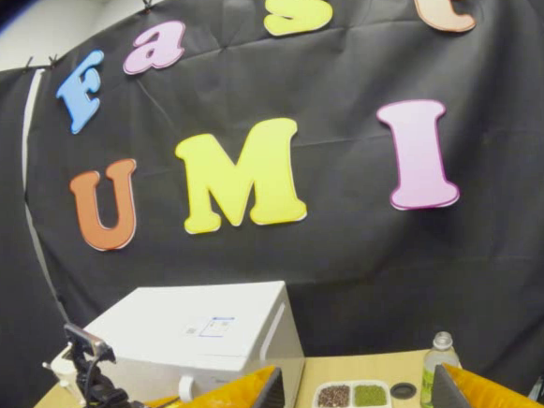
Prompt: Is the camera more than 8.3 inches away from the point at <536, 63>?
(a) No
(b) Yes
Response: (b) Yes

Prompt: What is the distance between the camera and the point at <165, 94>?
(a) 58.2 inches
(b) 32.7 inches
Response: (b) 32.7 inches

Prompt: From the camera's point of view, is the point at <95, 199> more than 90 inches away?
(a) Yes
(b) No
Response: (b) No

Prompt: How far is the point at <152, 162> from where the picture was taken?
(a) 62.1 inches
(b) 33.6 inches
Response: (b) 33.6 inches

Prompt: distance camera the point at <196, 86>
(a) 31.8 inches
(b) 54.8 inches
(c) 94.5 inches
Response: (a) 31.8 inches

